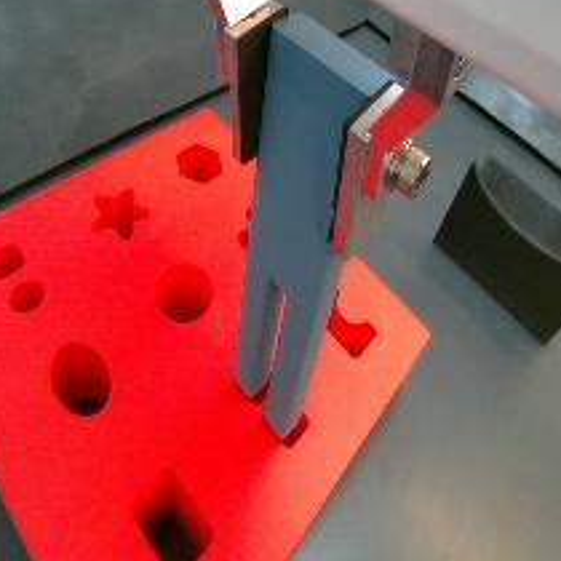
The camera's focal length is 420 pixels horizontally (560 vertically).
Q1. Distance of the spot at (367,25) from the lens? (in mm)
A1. Approximately 625 millimeters.

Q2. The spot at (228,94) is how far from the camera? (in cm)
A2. Approximately 45.9 centimeters.

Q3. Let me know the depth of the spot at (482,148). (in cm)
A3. Approximately 51.5 centimeters.

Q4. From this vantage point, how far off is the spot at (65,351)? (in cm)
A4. Approximately 22.7 centimeters.

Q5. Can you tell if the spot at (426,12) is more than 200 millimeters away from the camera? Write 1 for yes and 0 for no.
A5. 0

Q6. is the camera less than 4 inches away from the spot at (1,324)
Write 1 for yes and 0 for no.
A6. 0

